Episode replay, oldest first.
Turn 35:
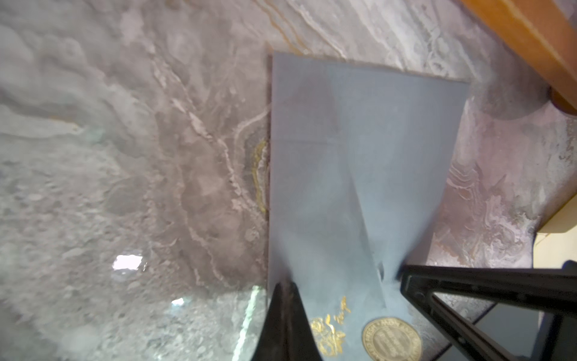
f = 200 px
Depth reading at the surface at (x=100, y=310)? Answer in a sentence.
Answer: It's roughly 7.7 cm from the lens.
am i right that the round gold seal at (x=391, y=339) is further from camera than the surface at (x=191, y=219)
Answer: Yep
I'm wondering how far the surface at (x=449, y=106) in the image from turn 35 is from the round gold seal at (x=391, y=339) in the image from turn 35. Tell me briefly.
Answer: Somewhere around 15.0 cm.
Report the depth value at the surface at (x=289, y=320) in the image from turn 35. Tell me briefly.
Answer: Depth: 7.1 cm.
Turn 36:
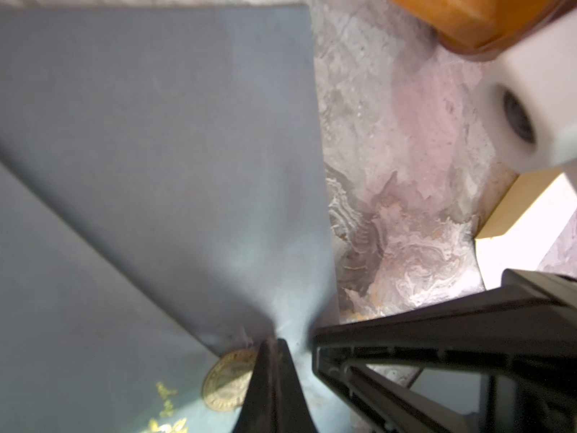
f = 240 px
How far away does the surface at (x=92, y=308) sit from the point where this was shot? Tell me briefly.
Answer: Roughly 6.2 cm from the viewpoint.
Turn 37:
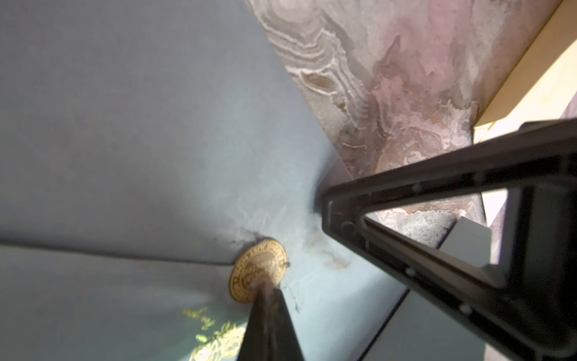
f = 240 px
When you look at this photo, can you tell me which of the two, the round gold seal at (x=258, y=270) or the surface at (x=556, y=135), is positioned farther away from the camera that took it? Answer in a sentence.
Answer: That would be the round gold seal at (x=258, y=270).
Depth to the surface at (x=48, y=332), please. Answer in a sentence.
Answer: It's roughly 6.0 cm from the lens.
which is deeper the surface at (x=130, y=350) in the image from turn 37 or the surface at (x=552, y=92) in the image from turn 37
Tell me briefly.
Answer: the surface at (x=552, y=92) in the image from turn 37
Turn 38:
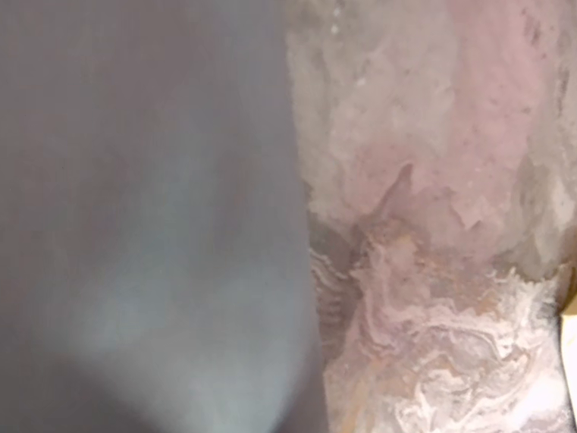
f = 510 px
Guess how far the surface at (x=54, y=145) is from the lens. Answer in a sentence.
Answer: That's 6.1 cm.
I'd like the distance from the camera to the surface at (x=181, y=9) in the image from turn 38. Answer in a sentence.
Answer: It's about 6.9 cm away.
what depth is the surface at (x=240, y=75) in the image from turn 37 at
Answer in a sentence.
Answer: It's about 6.7 cm away.
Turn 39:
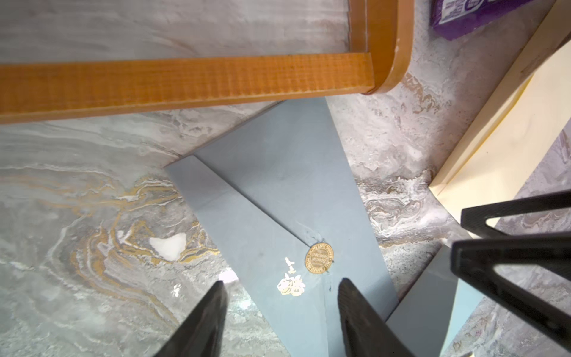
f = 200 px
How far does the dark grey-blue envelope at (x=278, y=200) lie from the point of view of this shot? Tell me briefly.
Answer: Roughly 14.4 cm from the viewpoint.
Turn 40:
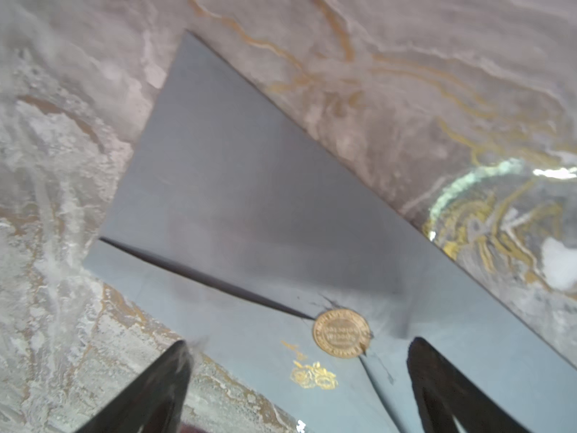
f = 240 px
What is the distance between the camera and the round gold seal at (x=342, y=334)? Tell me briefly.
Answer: Looks like 11.1 cm.
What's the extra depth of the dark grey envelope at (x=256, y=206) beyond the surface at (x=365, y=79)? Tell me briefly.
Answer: Approximately 2.2 cm.
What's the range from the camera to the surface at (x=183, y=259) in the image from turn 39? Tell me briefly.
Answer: Maybe 13.3 cm.
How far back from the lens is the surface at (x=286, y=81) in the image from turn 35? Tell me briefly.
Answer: 7.9 cm or so.
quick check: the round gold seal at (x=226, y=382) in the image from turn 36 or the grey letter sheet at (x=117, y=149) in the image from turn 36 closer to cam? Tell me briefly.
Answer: The grey letter sheet, by the look of it.
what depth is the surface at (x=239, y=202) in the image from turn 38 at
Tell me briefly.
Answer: About 8.3 cm.
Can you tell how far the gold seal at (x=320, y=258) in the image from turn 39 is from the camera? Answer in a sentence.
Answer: That's 16.3 cm.
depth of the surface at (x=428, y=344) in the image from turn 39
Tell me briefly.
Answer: Around 16.3 cm.
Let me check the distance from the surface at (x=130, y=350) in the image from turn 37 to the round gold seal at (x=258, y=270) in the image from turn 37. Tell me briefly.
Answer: approx 4.5 cm
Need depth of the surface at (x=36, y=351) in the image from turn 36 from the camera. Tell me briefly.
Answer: About 5.8 cm.
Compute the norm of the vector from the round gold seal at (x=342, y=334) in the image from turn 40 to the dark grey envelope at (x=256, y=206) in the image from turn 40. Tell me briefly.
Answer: Approximately 6.7 cm.
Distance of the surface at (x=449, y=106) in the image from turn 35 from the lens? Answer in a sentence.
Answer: That's 11.1 cm.
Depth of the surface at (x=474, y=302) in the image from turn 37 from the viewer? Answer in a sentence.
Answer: That's 7.6 cm.
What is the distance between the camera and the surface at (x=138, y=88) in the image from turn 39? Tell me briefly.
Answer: Maybe 8.9 cm.
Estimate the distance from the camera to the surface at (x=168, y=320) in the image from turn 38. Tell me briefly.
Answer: 7.9 cm, roughly.
